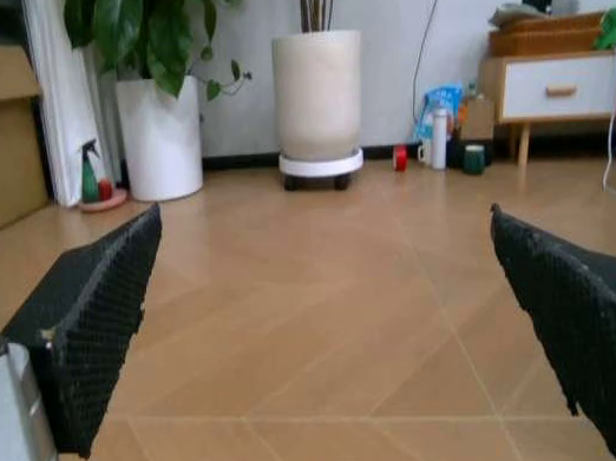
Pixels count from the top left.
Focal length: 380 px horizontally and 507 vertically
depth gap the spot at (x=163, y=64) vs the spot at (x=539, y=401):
88 cm
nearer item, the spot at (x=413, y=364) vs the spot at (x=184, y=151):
the spot at (x=413, y=364)
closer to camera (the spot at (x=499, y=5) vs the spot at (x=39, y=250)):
the spot at (x=39, y=250)
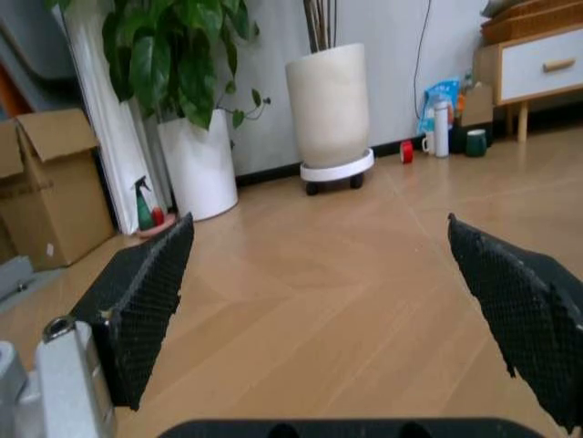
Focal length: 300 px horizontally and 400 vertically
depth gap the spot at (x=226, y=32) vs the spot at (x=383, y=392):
107 cm
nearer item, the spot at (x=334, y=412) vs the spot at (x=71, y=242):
the spot at (x=334, y=412)
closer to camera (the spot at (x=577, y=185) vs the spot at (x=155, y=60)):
the spot at (x=577, y=185)
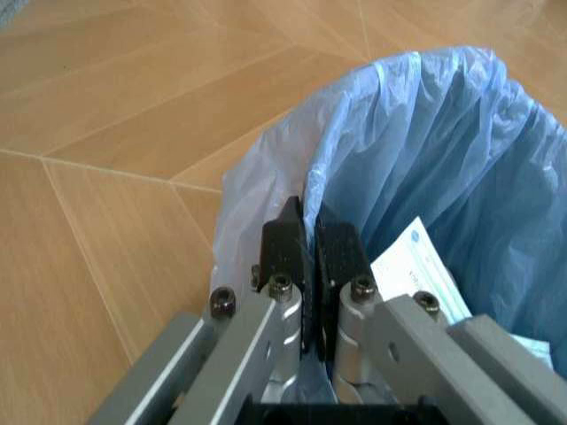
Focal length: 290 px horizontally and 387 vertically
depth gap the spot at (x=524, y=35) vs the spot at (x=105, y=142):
54 cm
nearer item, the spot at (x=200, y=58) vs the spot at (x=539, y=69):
the spot at (x=200, y=58)
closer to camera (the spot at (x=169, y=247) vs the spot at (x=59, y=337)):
the spot at (x=59, y=337)
